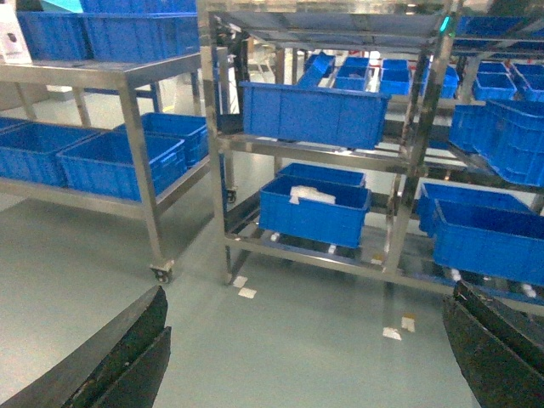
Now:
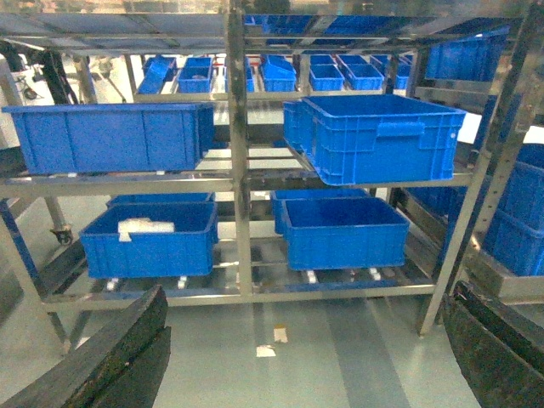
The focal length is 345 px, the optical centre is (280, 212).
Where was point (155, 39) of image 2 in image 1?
[357, 36]
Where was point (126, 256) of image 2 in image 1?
[291, 216]
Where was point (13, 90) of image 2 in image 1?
[227, 73]
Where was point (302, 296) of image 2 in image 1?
[443, 289]
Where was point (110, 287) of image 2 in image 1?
[273, 238]
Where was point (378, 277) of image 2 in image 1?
[533, 294]
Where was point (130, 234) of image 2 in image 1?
[299, 198]
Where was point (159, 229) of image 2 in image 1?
[323, 199]
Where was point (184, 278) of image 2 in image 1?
[334, 246]
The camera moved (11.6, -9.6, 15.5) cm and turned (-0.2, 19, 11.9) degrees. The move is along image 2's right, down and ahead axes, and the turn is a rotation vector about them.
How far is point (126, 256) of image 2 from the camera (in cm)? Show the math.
In image 1: (291, 216)
Lens distortion: small
Without the rotation = (291, 216) rotated by (0.2, -19, -11.9) degrees = (175, 225)
Shift in x = 175 - 126 = 49 px
Pixels from centre = 175 - 280 = -105 px
Depth = (focal length * move right - pixels from centre * move ahead) / shift = (345 * 11.6 - (-105) * 15.5) / 49 = (4002 - (-1627.5)) / 49 = 5629.5 / 49 = 114.9 cm
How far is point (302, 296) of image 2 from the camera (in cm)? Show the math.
In image 1: (443, 289)
Lens distortion: small
Without the rotation = (443, 289) rotated by (0.2, -19, -11.9) degrees = (329, 260)
Shift in y = 260 - 296 = -36 px
Pixels from centre = 260 - 212 = 48 px
Depth = (focal length * move down - pixels from centre * move ahead) / shift = (345 * (-9.6) - 48 * 15.5) / (-36) = (-3312 - 744) / (-36) = -4056 / (-36) = 112.7 cm
